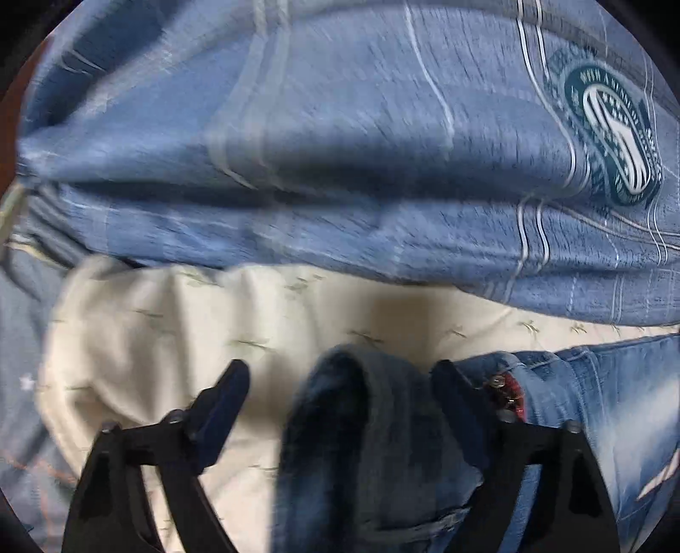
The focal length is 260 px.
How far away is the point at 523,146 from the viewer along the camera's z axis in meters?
0.093

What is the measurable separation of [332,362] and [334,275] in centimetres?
6.5

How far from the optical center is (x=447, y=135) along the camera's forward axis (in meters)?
0.097

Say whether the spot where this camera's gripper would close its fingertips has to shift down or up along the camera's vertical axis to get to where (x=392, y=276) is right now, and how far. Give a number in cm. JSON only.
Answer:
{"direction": "up", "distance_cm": 4.5}

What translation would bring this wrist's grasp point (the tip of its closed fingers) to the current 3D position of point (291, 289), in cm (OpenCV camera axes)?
(-3.0, -3.7, 3.6)

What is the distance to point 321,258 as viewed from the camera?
169 millimetres

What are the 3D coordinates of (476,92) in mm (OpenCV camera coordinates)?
(72, -106, 93)

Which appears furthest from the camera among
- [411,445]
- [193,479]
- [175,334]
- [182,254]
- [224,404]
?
[182,254]

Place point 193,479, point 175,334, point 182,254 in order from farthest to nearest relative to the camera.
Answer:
point 182,254 → point 175,334 → point 193,479

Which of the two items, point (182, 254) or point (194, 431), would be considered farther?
point (182, 254)

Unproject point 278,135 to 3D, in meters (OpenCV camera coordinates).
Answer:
(-0.027, -0.071, 0.100)

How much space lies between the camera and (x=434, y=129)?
3.78 inches

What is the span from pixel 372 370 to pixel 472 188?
0.361 ft

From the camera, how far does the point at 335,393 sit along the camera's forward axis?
0.123 metres

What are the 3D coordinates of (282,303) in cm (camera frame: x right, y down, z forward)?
(-3.6, 0.6, 16.3)

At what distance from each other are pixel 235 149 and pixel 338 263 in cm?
9.5

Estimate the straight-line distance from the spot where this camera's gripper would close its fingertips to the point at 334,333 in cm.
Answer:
3.3

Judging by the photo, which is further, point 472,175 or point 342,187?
point 342,187

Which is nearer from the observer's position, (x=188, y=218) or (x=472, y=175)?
(x=472, y=175)

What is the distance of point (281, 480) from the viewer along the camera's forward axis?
0.102 metres

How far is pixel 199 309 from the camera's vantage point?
14.4 centimetres

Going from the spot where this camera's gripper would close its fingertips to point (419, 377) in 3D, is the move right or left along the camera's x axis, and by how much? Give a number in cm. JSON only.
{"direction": "right", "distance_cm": 4.3}

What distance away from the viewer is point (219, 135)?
97 millimetres

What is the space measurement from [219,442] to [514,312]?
20.9 cm

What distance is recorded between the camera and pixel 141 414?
0.105m

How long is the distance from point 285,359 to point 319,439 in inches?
2.18
